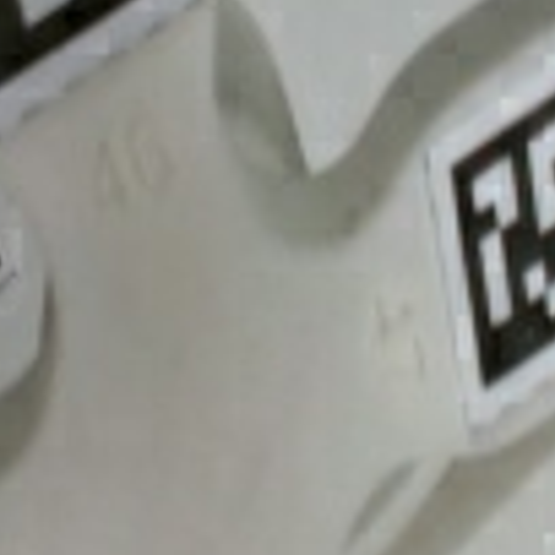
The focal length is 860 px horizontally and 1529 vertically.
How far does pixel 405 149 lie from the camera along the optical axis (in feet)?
0.343

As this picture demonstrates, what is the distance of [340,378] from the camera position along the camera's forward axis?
0.109 metres

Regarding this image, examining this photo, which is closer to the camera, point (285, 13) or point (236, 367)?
point (236, 367)

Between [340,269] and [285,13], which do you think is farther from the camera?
[285,13]

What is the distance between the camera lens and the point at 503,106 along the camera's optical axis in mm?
104

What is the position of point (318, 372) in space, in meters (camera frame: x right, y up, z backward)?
(0.005, -0.007, -0.108)

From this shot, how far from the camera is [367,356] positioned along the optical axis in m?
0.109

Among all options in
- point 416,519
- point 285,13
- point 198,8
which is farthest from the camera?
point 416,519

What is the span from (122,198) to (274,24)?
115mm

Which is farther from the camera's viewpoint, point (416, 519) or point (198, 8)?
point (416, 519)

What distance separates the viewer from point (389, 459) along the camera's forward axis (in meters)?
0.113

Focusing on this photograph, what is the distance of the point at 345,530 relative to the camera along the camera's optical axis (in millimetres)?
115

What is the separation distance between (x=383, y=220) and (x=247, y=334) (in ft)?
0.061

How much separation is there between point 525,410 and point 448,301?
15 mm

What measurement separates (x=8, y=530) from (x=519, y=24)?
0.239 ft

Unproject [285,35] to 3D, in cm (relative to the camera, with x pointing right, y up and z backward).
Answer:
(0.2, 3.4, -21.0)

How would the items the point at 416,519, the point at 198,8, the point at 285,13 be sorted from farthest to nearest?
the point at 416,519
the point at 285,13
the point at 198,8

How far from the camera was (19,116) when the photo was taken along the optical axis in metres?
0.095

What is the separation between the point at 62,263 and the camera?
0.099m

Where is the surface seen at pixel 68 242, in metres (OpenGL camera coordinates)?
(-0.024, 0.002, -0.099)

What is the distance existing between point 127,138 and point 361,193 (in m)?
0.029

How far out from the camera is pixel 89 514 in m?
0.108

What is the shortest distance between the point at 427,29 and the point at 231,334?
12.5 cm
